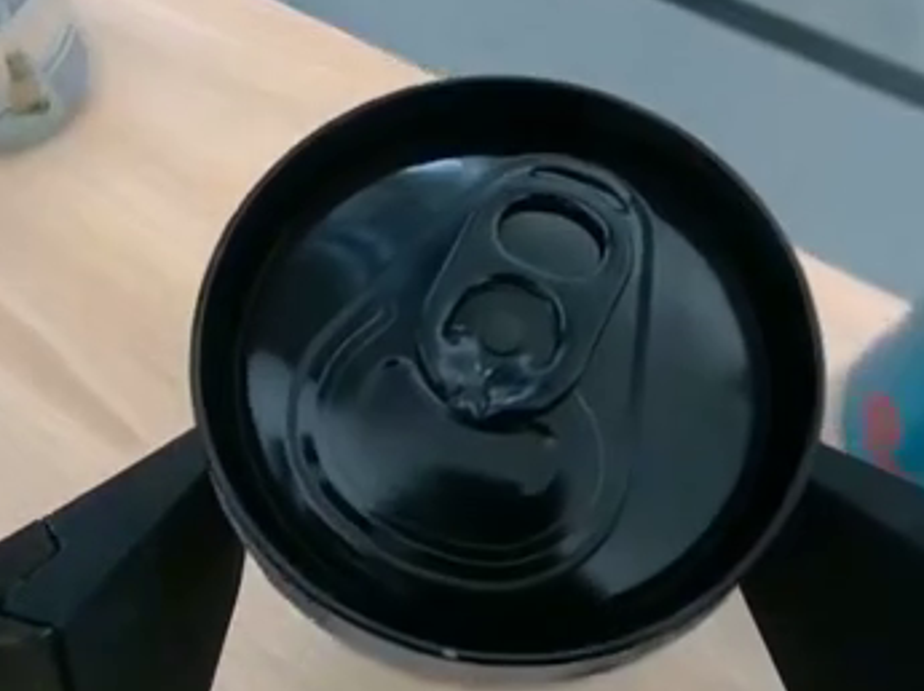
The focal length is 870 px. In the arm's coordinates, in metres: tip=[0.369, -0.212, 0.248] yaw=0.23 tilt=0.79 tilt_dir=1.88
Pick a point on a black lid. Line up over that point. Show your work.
Black lid: at (504, 354)
Going straight down, the gripper lands at: (494, 441)
Gap right in the picture ≈ 0.000 m
Gap up in the picture ≈ 0.002 m
Picture right, in the arm's axes = (cos(yaw), sin(yaw)) = (cos(0.23), sin(0.23)) = (0.974, 0.228)
Picture up, in the arm's axes = (-sin(yaw), cos(yaw)) = (-0.228, 0.974)
Move = gap right × picture right + gap up × picture up = 0.000 × (0.974, 0.228) + 0.002 × (-0.228, 0.974) = (0.000, 0.002) m
New position = tip + move = (0.369, -0.212) + (0.000, 0.002) = (0.369, -0.210) m
Distance to move = √(0.000² + 0.002²) = 0.002 m
Lined up before moving (within 0.02 m)? 0.002 < 0.02, so yes
